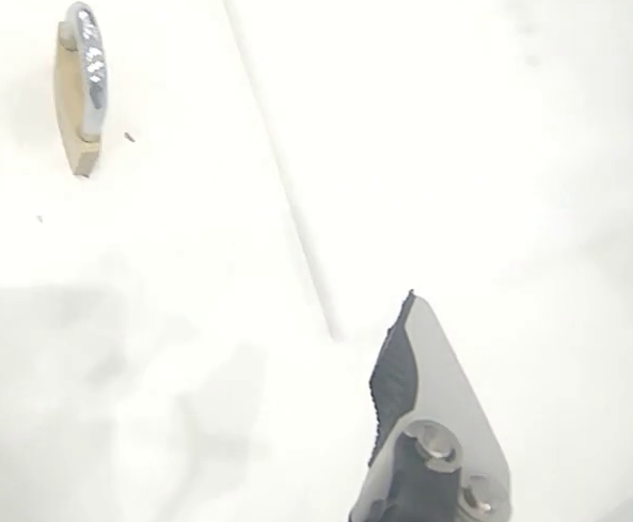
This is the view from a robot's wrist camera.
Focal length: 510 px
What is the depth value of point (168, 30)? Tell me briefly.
Approximately 204mm.
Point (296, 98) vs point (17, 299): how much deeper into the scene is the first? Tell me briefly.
63mm behind.
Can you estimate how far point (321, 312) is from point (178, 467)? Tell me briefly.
Around 88mm.
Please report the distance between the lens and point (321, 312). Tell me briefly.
Somewhere near 229mm.
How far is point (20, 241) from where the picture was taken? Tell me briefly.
170mm from the camera.
